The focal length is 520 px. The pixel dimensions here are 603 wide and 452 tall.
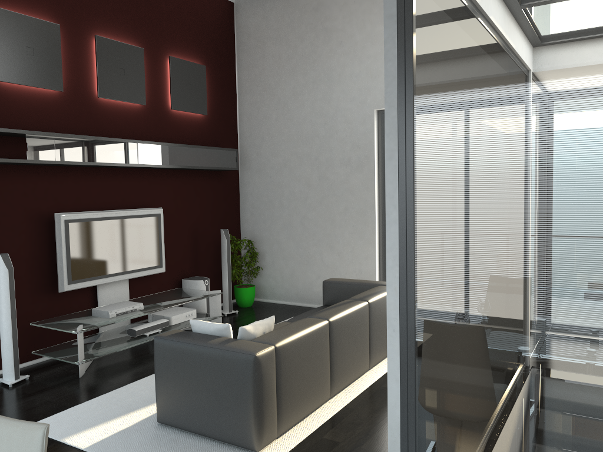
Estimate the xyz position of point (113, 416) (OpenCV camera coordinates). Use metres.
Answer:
(-1.41, 1.43, 3.93)

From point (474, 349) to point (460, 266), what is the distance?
29cm

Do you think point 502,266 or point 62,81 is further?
point 62,81

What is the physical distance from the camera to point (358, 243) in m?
7.04

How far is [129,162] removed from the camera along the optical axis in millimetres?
5848

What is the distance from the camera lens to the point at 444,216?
184cm

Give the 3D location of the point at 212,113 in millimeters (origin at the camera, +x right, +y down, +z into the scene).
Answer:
(-1275, -1611, 7460)

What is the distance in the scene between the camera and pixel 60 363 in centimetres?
522

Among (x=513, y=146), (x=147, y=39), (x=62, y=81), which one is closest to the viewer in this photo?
(x=513, y=146)

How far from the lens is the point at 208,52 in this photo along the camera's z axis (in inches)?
290

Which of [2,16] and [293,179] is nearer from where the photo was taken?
[2,16]

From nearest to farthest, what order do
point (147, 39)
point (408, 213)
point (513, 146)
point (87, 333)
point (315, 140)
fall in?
point (513, 146) → point (408, 213) → point (87, 333) → point (147, 39) → point (315, 140)

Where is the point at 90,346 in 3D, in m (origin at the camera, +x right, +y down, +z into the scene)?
(-2.13, 1.22, 5.28)

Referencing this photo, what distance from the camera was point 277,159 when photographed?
7622 millimetres

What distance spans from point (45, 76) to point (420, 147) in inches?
184

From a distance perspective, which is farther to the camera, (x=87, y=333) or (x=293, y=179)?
(x=293, y=179)

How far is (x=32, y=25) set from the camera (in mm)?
5113

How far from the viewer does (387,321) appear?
1.98 m

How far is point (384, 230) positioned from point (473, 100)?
5227mm

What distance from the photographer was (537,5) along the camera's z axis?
1641mm

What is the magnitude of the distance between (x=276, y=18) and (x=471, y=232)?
21.2 feet

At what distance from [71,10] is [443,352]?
17.8ft

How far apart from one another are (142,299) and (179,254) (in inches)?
38.8
